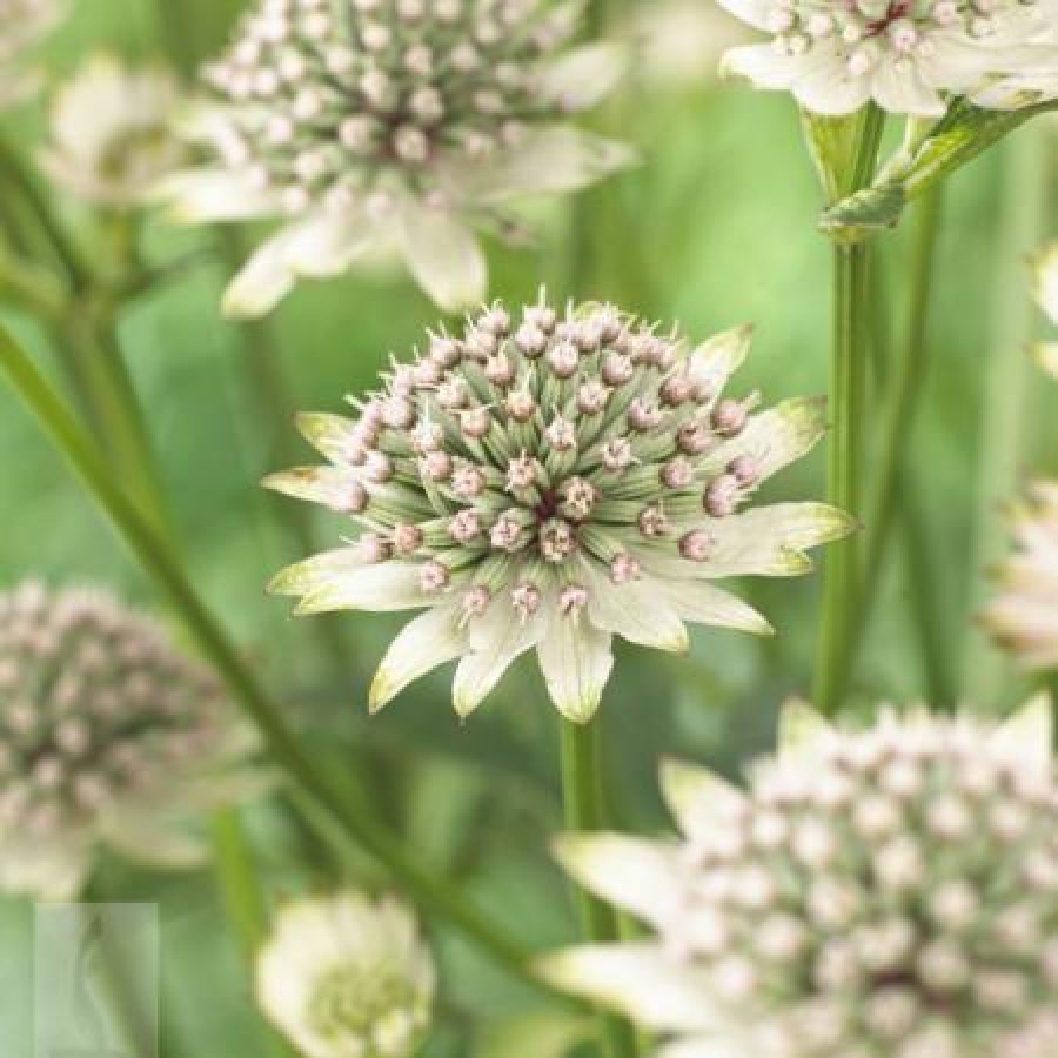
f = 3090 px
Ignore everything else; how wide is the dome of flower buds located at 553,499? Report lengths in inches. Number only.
1.2
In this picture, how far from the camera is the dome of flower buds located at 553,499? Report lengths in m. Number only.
0.164
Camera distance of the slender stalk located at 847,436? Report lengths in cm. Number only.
16.5
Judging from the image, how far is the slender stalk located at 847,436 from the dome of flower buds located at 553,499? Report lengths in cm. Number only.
1.6
